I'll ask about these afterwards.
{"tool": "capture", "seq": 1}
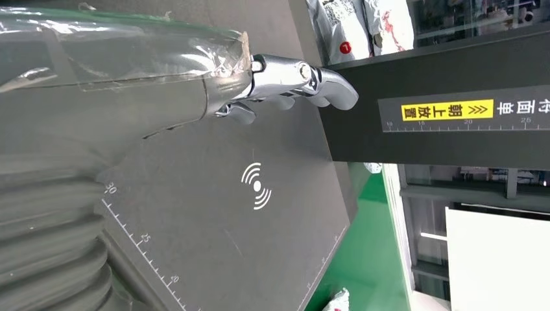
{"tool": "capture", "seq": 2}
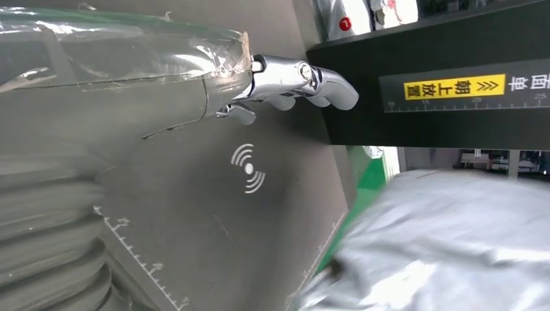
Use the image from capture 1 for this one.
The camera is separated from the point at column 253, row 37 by 29.4 centimetres.
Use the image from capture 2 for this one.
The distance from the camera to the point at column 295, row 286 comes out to 36.0 centimetres.
